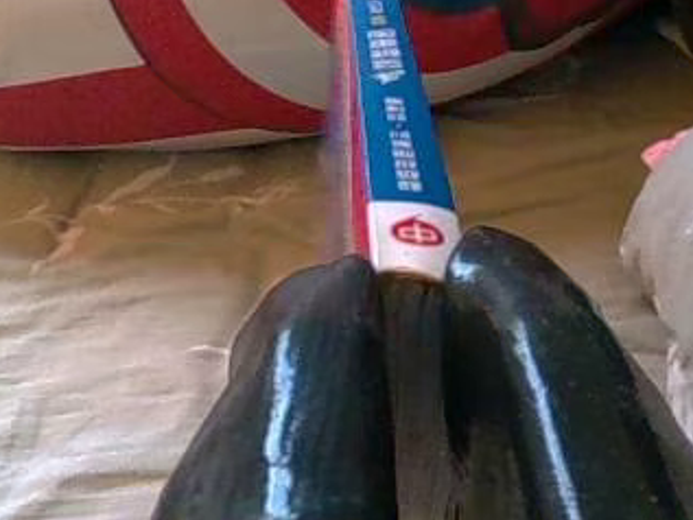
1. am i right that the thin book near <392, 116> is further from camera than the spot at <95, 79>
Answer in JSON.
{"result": false}
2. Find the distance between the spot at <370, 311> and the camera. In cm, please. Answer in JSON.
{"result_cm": 7.6}
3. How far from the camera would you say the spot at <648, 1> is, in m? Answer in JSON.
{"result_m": 0.673}
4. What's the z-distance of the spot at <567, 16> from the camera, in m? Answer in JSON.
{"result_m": 0.621}
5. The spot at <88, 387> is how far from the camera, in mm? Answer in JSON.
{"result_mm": 554}
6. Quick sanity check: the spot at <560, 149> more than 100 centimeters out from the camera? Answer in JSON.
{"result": false}
